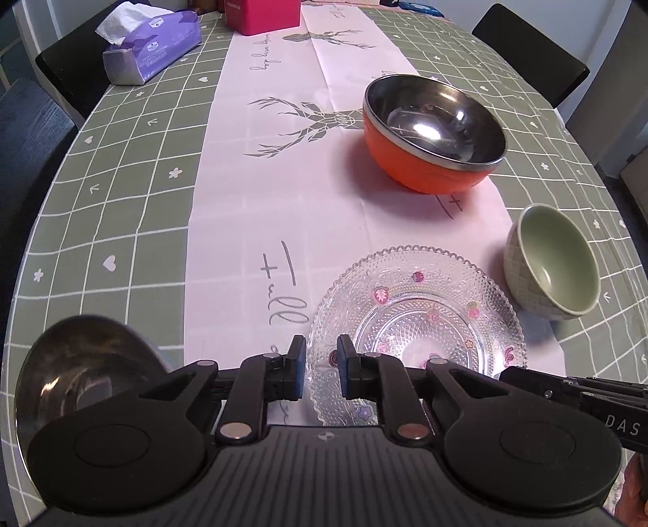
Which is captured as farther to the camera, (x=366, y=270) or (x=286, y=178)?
(x=286, y=178)

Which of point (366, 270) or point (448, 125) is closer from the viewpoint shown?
point (366, 270)

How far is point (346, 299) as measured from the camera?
17.1 centimetres

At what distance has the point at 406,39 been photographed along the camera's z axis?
0.458 meters

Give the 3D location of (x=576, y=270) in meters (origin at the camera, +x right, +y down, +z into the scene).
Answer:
(0.226, 0.000, 0.202)

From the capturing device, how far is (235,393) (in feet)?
0.242

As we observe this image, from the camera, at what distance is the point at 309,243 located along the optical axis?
229 mm

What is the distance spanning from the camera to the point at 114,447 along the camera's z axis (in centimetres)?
4.5

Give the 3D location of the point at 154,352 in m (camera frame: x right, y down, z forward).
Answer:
(-0.077, 0.037, 0.118)

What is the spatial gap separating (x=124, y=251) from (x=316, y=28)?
1.746 ft

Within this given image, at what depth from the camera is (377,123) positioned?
0.664 feet

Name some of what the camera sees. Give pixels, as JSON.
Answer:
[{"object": "glass plate", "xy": [417, 328]}]

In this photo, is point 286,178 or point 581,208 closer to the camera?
point 286,178

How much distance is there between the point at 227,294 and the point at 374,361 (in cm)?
13.8

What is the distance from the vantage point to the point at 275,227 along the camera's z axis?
234mm

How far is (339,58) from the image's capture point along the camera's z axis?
0.379 metres

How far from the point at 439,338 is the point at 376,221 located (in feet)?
0.366

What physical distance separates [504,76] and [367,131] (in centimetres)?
48.8
